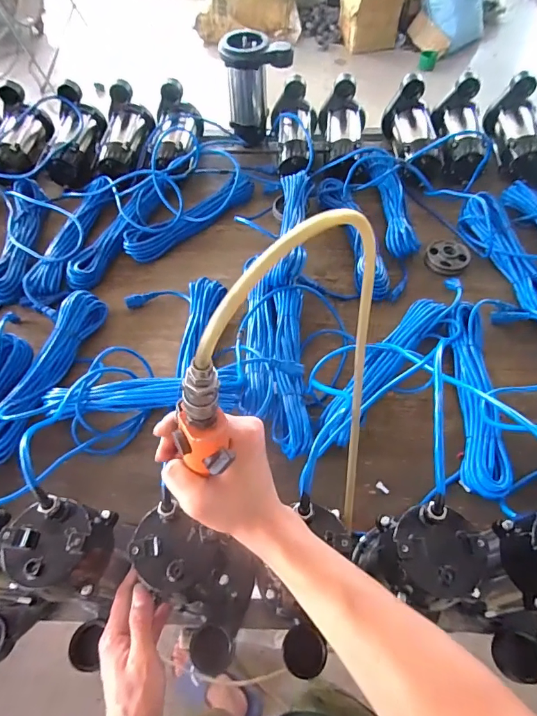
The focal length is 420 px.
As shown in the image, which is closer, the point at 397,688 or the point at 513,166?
the point at 397,688

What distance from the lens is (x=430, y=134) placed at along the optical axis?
107.6 centimetres

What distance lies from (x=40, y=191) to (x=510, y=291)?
111.4cm

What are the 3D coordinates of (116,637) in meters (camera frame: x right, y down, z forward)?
(-0.145, 0.268, 0.406)

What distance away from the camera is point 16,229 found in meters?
0.953

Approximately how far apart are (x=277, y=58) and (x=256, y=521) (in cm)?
103.9

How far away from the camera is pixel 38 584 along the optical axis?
40.2 centimetres

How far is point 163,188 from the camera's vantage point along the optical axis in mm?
987

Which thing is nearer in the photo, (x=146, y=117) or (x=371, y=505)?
(x=371, y=505)

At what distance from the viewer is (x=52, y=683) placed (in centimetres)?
121.6

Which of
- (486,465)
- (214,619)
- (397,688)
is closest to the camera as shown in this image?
(397,688)

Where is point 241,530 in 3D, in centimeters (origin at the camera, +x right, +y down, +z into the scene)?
(-2.1, 13.7, 33.6)

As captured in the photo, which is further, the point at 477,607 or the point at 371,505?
the point at 371,505

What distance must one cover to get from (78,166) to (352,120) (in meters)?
0.717

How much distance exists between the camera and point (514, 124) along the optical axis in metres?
1.102

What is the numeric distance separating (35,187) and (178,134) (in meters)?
0.376

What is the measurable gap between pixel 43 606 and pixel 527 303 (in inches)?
37.96

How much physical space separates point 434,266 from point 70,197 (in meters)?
0.890

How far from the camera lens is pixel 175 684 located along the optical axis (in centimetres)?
116.7

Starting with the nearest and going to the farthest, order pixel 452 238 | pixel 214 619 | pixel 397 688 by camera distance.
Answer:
1. pixel 397 688
2. pixel 214 619
3. pixel 452 238

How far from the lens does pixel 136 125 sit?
113.8 centimetres

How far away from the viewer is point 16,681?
119.2cm

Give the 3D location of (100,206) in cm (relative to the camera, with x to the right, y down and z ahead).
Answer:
(-40.0, -36.0, 100.7)
